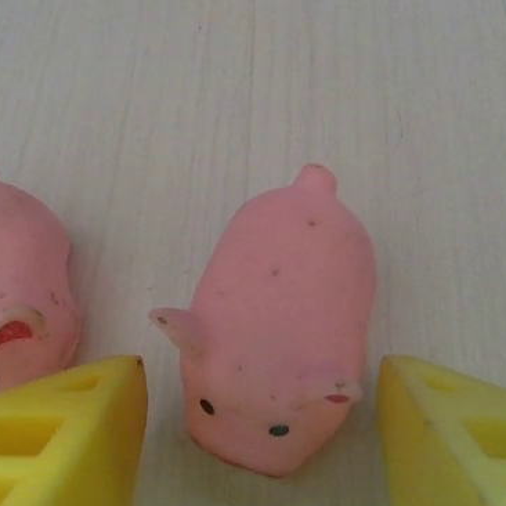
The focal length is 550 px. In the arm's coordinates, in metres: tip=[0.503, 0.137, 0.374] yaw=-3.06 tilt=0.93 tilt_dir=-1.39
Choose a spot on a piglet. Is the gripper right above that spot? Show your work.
Piglet: at (271, 336)
Where the gripper would land: (262, 382)
Offset right in the image ~ 0.003 m
Offset up in the image ~ 0.005 m
Image right, in the arm's axes = (cos(yaw), sin(yaw)) = (cos(-3.06), sin(-3.06)) = (-0.997, -0.082)
Image up, in the arm's axes = (-sin(yaw), cos(yaw)) = (0.082, -0.997)
Move = offset right * image right + offset up * image up = 0.003 * (-0.997, -0.082) + 0.005 * (0.082, -0.997) = (-0.003, -0.005) m
New position = tip + move = (0.503, 0.137) + (-0.003, -0.005) = (0.500, 0.132) m
Distance to move = sqrt((-0.003)**2 + (-0.005)**2) = 0.006 m
Lined up (within 0.02 m)? 0.006 < 0.02, so yes
